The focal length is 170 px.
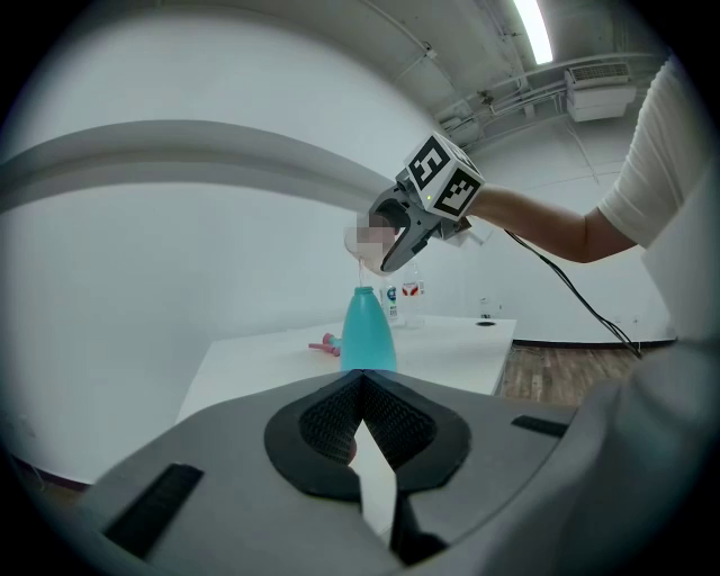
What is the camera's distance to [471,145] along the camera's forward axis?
1.770 m

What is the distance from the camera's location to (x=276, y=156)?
1.880ft

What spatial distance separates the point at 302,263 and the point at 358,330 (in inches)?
21.31

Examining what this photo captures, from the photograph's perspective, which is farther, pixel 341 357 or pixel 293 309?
pixel 293 309

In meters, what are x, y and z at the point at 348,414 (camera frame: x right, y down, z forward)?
(-0.007, 0.077, 0.089)

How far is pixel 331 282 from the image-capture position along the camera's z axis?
754mm

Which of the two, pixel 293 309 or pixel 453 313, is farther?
pixel 453 313

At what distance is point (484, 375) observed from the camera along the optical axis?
0.662 ft

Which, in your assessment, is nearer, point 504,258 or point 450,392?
point 450,392

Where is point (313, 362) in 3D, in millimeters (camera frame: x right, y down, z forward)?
(-89, 145, 308)

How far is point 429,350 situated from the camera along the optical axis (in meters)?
0.331

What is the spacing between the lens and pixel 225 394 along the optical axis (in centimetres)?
18.2

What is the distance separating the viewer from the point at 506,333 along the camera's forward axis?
0.346 meters

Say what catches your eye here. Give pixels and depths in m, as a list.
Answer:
- bottle (366,332): 0.212 m

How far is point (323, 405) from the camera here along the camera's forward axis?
2.84 inches

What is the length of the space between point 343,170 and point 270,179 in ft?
1.118

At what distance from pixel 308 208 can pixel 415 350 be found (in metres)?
0.698

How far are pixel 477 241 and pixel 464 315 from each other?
988mm
